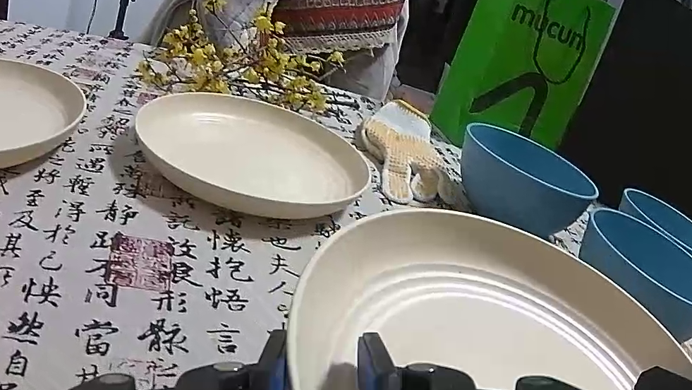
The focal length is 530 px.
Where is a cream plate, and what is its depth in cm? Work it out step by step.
Location: (235, 153)
Edge pixels: (135, 128), (367, 186)
Apparent size = √((367 − 135)² + (186 − 128)²) = 239 px
Physical size ≈ 19.7 cm
Distance from the camera = focal length × physical size / apparent size = 530 × 19.7 / 239 = 43.7 cm
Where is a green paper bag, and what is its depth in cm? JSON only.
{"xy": [530, 48], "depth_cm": 65.2}
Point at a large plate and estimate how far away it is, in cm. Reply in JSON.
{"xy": [471, 293], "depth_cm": 22.3}
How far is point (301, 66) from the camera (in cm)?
60.9
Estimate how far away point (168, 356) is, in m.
0.247
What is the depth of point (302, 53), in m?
1.183
